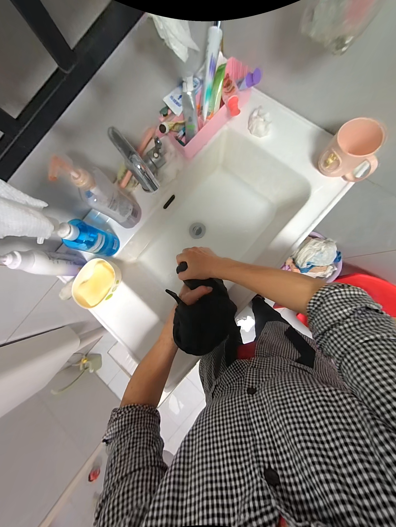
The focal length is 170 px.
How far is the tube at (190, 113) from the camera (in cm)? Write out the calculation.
Opposite edges: (186, 77), (192, 138)
Actual size ≈ 15.5 cm
Apparent size = √((192 - 186)² + (138 - 77)²) = 61 px
Depth = focal length × actual size / apparent size = 170 × 15.5 / 61 = 43.2 cm
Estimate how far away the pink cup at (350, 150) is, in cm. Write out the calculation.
Opposite edges: (316, 163), (378, 163)
Actual size ≈ 13.6 cm
Apparent size = 378 - 316 = 62 px
Depth = focal length × actual size / apparent size = 170 × 13.6 / 62 = 37.3 cm
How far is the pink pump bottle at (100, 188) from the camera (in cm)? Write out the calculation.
Opposite edges: (51, 158), (140, 219)
Actual size ≈ 24.9 cm
Apparent size = √((140 - 51)² + (219 - 158)²) = 108 px
Depth = focal length × actual size / apparent size = 170 × 24.9 / 108 = 39.2 cm
